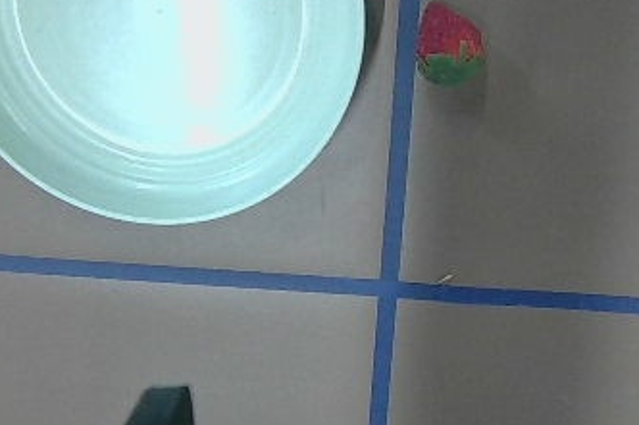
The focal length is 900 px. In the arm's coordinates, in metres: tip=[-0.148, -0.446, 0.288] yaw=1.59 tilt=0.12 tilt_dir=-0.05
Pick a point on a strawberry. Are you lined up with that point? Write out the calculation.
Strawberry: pixel (449, 41)
Going straight down, the gripper lands at: (440, 83)
Gap right in the image ≈ 0.003 m
Gap up in the image ≈ 0.020 m
Image right, in the arm's axes = (cos(yaw), sin(yaw)) = (cos(1.59), sin(1.59)) = (-0.019, 1.000)
Image up, in the arm's axes = (-sin(yaw), cos(yaw)) = (-1.000, -0.019)
Move = gap right × image right + gap up × image up = 0.003 × (-0.019, 1.000) + 0.020 × (-1.000, -0.019) = (-0.020, 0.003) m
New position = tip + move = (-0.148, -0.446) + (-0.020, 0.003) = (-0.168, -0.443) m
Distance to move = √((-0.020)² + 0.003²) = 0.02022 m
Lined up (within 0.02 m)? 0.02022 ≥ 0.02, so no
